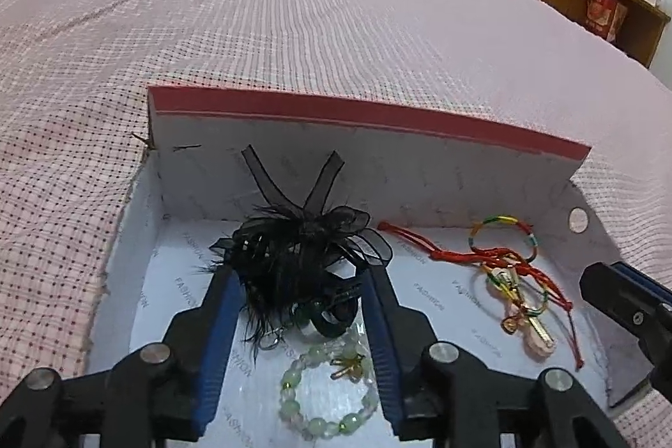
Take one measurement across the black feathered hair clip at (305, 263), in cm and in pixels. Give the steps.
True size ≈ 8.3 cm
Opposite edges: (271, 179), (336, 336)
Size in the image = √((336 - 271)² + (336 - 179)²) = 170 px
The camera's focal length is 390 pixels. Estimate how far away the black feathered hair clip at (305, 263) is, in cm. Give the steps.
Depth = focal length · true size / size in the image = 390 · 8.3 / 170 = 19.0 cm
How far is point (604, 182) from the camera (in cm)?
30.4
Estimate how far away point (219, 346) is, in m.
0.09
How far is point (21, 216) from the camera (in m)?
0.19
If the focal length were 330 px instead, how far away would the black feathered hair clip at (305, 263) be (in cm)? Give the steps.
Depth = focal length · true size / size in the image = 330 · 8.3 / 170 = 16.1 cm
